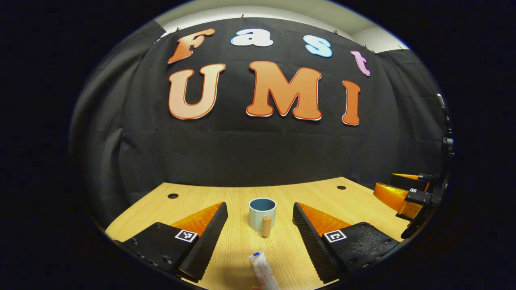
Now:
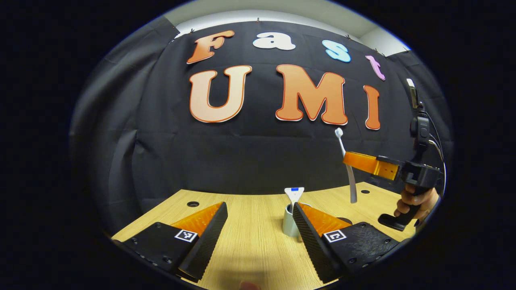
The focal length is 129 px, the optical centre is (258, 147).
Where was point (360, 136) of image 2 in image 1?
[336, 131]
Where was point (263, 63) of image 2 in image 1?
[238, 60]
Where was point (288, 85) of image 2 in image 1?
[259, 81]
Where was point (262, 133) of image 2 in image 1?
[233, 128]
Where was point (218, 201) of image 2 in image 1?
[194, 193]
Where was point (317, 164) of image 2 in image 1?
[290, 158]
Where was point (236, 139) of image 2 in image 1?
[210, 134]
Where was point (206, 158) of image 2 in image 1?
[183, 153]
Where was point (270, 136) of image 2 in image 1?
[241, 131]
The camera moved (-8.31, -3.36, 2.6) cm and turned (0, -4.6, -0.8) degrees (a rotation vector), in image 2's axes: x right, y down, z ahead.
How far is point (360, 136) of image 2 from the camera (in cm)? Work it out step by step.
In image 1: (336, 131)
Lens distortion: too large to triangulate
Estimated depth ≈ 53.9 cm
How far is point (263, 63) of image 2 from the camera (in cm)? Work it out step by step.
In image 1: (238, 60)
Lens distortion: too large to triangulate
Estimated depth ≈ 52.4 cm
